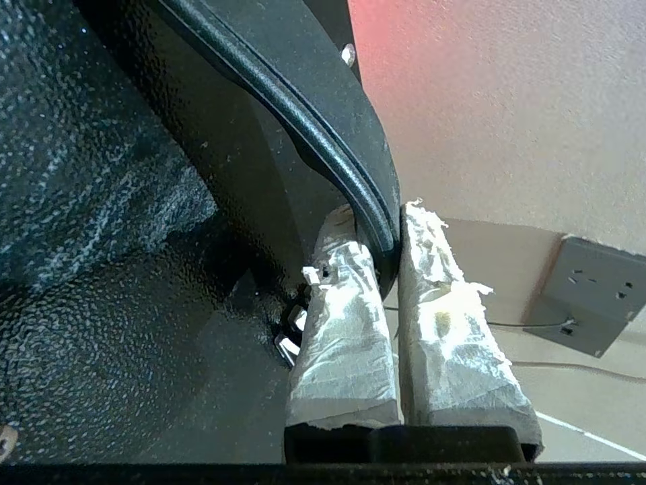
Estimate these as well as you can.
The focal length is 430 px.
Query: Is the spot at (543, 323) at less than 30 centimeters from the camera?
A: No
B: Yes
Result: A: No
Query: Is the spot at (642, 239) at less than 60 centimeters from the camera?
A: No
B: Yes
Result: B: Yes
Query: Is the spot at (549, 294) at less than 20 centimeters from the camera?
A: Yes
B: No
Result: B: No
